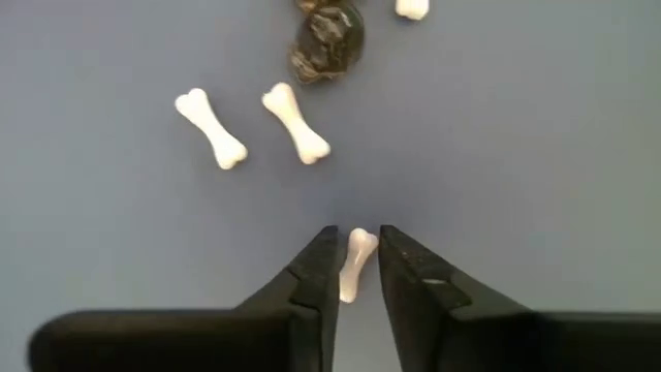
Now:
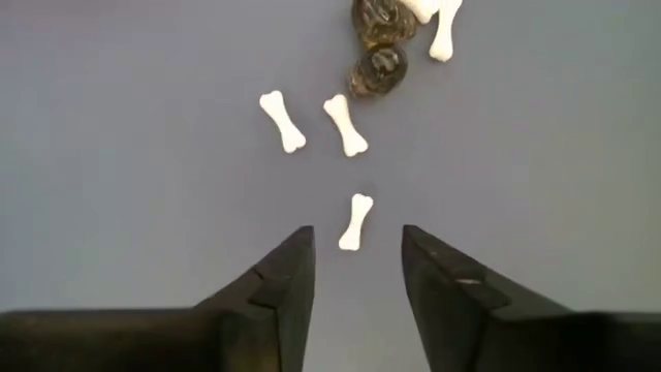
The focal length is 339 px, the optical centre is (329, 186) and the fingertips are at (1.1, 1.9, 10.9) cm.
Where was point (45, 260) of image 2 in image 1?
out of view
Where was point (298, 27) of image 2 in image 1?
[215, 0]
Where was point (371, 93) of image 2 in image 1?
[322, 74]
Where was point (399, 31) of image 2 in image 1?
out of view
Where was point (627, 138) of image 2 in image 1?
out of view
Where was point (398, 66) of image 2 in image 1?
[350, 31]
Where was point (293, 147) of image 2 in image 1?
[231, 161]
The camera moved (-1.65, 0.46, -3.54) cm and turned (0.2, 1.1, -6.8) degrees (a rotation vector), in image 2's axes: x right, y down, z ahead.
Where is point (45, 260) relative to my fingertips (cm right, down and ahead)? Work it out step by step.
Same point in image 1: out of view, so can't triangulate
Depth by eye ≈ 14.8 cm
Right of the camera ≈ -12.6 cm
Down from the camera ≈ 3.3 cm
From the fingertips = (right, down, depth) − fingertips = (-12.6, 3.3, 14.8) − (1.1, 1.9, 10.9) = (-13.7, 1.4, 3.9) cm
Between the fingers? no
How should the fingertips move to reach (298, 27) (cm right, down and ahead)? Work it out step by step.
Same point in image 1: (215, 0)
Lens distortion: small
Without the rotation = (215, 0) rotated by (-0.2, -1.1, 6.8) degrees = (231, -12)
Parallax in x = 231 − 298 = -67 px
Pixels from centre = 231 − 329 = -98 px
Depth = (focal length × move right − pixels from centre × move ahead) ÷ parallax = (339 × (-1.65) − (-98) × (-3.54)) ÷ (-67) = (-559.35 − 346.92) ÷ (-67) = -906.27 ÷ (-67) = 13.5 cm
Right of the camera = (x − centre x) × depth ÷ focal length = (298 − 329) × 13.5 ÷ 339 = -1.2 cm
Down from the camera = (y − centre y) × depth ÷ focal length = (27 − 186) × 13.5 ÷ 339 = -6.3 cm
From the fingertips = (right, down, depth) − fingertips = (-1.2, -6.3, 13.5) − (1.1, 1.9, 10.9) = (-2.3, -8.2, 2.6) cm
Between the fingers? no
